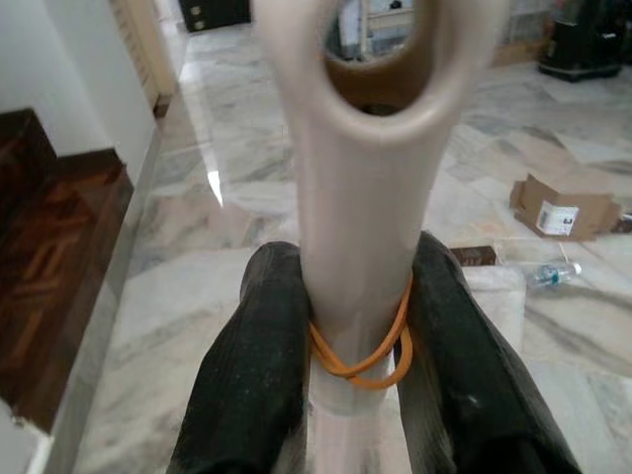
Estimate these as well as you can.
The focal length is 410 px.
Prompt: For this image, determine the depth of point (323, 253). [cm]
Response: 6.9 centimeters

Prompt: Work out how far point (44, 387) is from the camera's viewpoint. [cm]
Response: 80.0 centimeters

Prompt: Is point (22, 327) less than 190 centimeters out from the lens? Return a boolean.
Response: true

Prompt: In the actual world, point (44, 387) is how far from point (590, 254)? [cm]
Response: 131.4 centimeters

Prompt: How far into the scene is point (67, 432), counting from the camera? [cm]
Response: 83.4 centimeters

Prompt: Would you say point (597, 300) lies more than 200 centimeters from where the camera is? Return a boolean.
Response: false

